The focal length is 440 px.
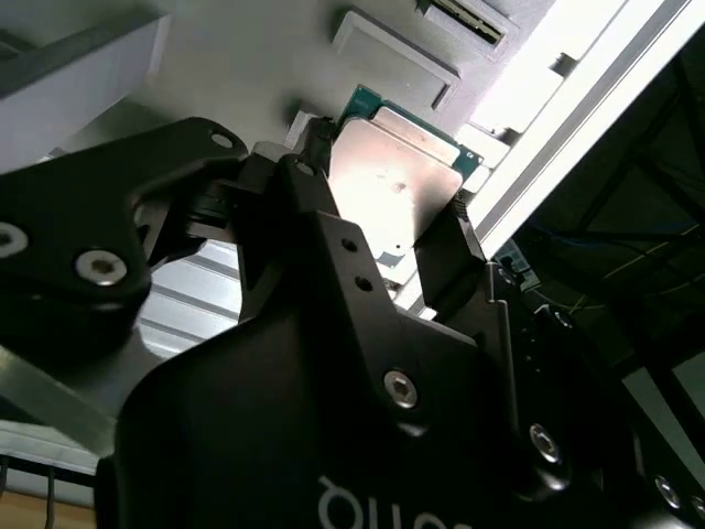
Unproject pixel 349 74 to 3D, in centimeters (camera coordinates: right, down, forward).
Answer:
(0.0, -8.7, 20.1)

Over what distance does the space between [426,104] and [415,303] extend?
0.149 meters

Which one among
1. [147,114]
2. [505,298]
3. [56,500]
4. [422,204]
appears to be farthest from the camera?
[56,500]

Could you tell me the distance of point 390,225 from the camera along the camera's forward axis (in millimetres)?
155

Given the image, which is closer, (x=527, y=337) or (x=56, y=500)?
(x=527, y=337)

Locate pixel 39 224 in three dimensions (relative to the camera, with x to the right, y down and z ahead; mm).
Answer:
(-46, -6, 64)

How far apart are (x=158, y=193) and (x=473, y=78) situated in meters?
0.164

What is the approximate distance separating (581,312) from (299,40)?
57.53 inches

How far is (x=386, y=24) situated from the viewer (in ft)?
0.613

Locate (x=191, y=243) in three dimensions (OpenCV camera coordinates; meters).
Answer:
(-0.038, -0.005, 0.105)

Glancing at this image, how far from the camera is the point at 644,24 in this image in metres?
0.190

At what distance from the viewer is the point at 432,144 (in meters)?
0.138

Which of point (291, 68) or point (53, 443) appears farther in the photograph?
point (53, 443)

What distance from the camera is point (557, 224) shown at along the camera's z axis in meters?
1.198

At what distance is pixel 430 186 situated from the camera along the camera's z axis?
0.479 ft

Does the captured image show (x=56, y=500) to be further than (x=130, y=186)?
Yes

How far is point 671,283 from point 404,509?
159.6 cm

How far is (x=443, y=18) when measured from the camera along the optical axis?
0.540ft

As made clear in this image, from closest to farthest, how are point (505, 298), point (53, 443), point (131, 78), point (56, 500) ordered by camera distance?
point (505, 298), point (131, 78), point (53, 443), point (56, 500)

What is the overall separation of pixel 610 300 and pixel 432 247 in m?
1.400

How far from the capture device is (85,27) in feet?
0.637

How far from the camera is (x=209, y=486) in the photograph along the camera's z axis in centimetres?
5.2

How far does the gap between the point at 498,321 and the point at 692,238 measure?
1.029 m
